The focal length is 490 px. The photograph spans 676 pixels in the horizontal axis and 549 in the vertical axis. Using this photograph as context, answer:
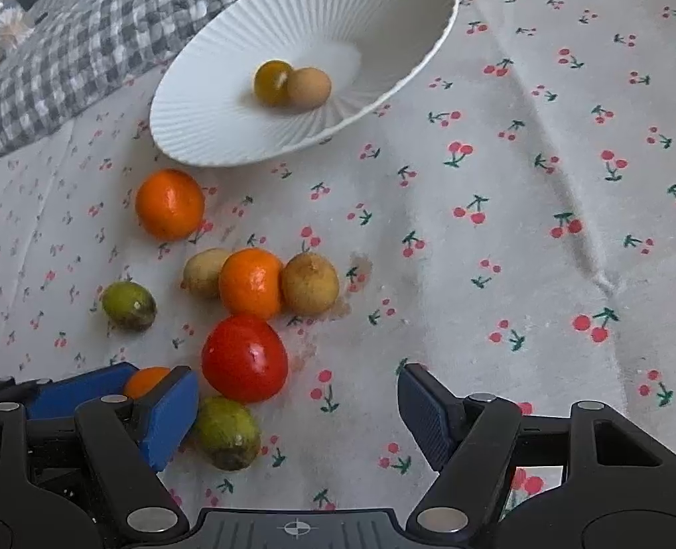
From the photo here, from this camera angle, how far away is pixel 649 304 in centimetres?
16.4

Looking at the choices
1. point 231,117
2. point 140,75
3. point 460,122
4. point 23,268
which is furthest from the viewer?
point 140,75

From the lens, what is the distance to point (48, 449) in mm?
75

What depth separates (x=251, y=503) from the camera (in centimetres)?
18.9

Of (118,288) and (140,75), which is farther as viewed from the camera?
(140,75)

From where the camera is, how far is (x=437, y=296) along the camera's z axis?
20.3 centimetres

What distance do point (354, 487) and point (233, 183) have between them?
0.193 metres

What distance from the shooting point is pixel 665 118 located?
0.636 feet

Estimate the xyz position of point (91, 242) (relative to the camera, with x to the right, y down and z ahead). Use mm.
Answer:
(-182, -23, 335)

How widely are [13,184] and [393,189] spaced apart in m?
0.448

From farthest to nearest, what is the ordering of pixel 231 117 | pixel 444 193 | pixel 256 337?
pixel 231 117 > pixel 444 193 > pixel 256 337

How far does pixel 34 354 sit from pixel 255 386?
0.672 ft

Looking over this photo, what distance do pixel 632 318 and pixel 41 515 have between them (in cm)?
18.9

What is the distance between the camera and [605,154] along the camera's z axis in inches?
7.94

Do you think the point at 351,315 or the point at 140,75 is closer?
the point at 351,315

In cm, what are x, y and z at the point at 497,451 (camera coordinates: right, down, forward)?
(2.7, 2.9, 7.6)

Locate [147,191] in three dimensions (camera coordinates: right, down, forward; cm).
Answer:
(-10.9, -4.8, 26.8)

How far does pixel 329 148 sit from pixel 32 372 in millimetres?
249

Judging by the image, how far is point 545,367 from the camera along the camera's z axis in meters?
0.171

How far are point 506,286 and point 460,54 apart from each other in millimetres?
160

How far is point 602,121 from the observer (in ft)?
0.691

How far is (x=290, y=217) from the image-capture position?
10.31 inches

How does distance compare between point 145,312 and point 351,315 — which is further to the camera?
point 145,312
